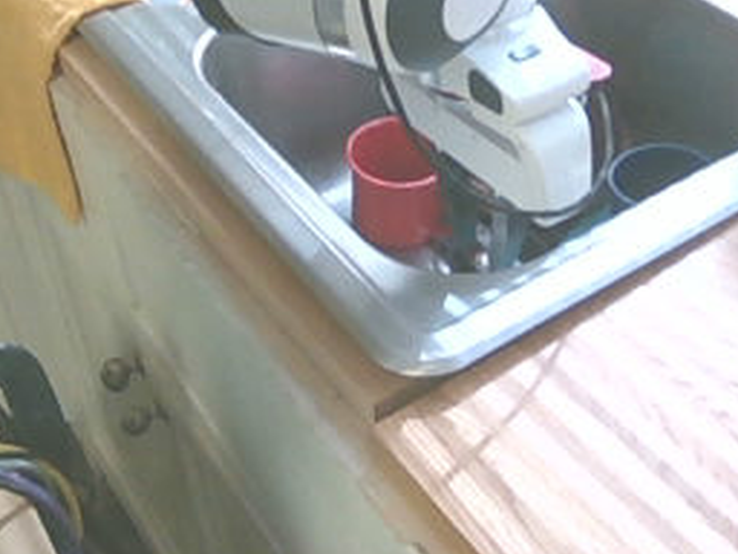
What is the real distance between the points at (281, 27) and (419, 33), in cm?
8.7
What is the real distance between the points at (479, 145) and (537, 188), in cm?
6.6
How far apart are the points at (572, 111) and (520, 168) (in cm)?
5.2
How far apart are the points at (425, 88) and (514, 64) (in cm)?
11.9
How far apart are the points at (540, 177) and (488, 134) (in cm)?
5.9
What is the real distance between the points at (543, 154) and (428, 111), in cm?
13.6
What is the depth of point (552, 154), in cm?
69.3
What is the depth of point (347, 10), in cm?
59.4
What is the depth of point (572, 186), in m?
0.712
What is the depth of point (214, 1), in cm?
63.9
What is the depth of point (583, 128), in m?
0.703
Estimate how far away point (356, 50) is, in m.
0.613
